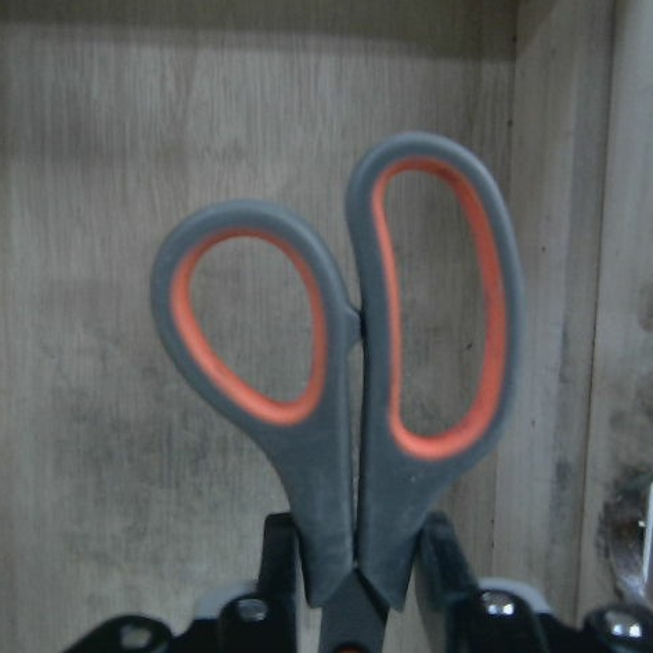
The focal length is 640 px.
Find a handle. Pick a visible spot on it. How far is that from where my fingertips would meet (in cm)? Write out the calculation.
Where the fingertips would meet: at (356, 554), depth ≈ 16.0 cm
Handle: at (424, 462), depth ≈ 14.0 cm
Ahead = object depth - fingertip depth = 14.0 - 16.0 = -2.0 cm
Right of the fingertips ≈ 1.3 cm
Down from the fingertips ≈ -2.7 cm
Straight-line distance = √(ahead² + right² + down²) = √((-2.0)² + 1.3² + (-2.7)²) = 3.6 cm
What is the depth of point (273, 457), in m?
0.14
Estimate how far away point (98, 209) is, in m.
0.19
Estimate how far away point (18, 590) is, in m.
0.20
